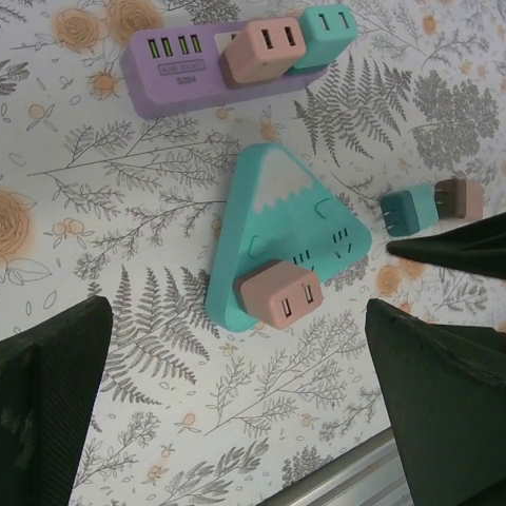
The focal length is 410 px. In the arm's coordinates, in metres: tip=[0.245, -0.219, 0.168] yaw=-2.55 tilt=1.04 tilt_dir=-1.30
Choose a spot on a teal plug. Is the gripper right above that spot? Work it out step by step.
Teal plug: pixel (329, 31)
Where the gripper would land: (133, 299)
Offset right in the image ≈ 0.105 m
Offset up in the image ≈ 0.179 m
Image right, in the arm's axes = (cos(yaw), sin(yaw)) = (cos(-2.55), sin(-2.55)) = (-0.830, -0.558)
Image up, in the arm's axes = (-sin(yaw), cos(yaw)) = (0.558, -0.830)
Move = offset right × image right + offset up × image up = 0.105 × (-0.830, -0.558) + 0.179 × (0.558, -0.830) = (0.013, -0.207) m
Goal = tip + move = (0.245, -0.219) + (0.013, -0.207) = (0.258, -0.426) m
Length of the move = √(0.013² + (-0.207)²) = 0.207 m
Lined up (within 0.02 m)? 0.207 ≥ 0.02, so no
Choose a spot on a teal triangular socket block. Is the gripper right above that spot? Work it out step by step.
Teal triangular socket block: pixel (283, 215)
Where the gripper would land: (133, 299)
Offset right in the image ≈ 0.094 m
Offset up in the image ≈ 0.060 m
Image right, in the arm's axes = (cos(yaw), sin(yaw)) = (cos(-2.55), sin(-2.55)) = (-0.830, -0.558)
Image up, in the arm's axes = (-sin(yaw), cos(yaw)) = (0.558, -0.830)
Move = offset right × image right + offset up × image up = 0.094 × (-0.830, -0.558) + 0.060 × (0.558, -0.830) = (-0.045, -0.102) m
Goal = tip + move = (0.245, -0.219) + (-0.045, -0.102) = (0.200, -0.321) m
Length of the move = √((-0.045)² + (-0.102)²) = 0.111 m
Lined up (within 0.02 m)? 0.111 ≥ 0.02, so no
